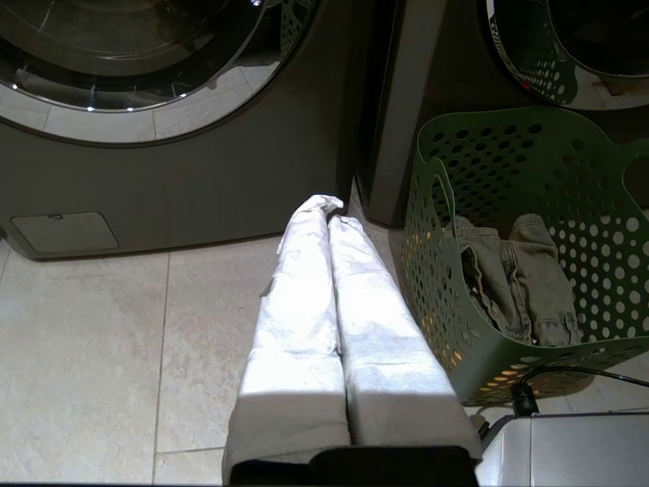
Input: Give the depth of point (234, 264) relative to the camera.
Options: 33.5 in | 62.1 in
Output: 33.5 in
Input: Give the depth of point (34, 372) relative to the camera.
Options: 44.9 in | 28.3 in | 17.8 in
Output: 28.3 in
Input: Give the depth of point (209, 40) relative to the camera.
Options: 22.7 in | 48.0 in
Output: 22.7 in
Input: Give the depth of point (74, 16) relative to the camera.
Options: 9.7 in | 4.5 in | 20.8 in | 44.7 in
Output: 20.8 in
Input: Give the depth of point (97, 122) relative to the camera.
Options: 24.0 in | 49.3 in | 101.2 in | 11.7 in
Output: 24.0 in
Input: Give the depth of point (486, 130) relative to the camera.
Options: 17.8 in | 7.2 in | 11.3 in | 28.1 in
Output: 28.1 in
